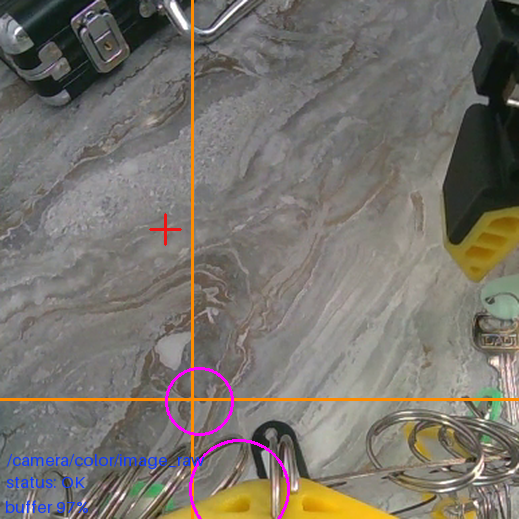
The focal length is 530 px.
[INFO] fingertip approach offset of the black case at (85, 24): 295 millimetres
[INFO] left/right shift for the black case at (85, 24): left: 115 millimetres
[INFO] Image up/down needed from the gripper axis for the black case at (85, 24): up
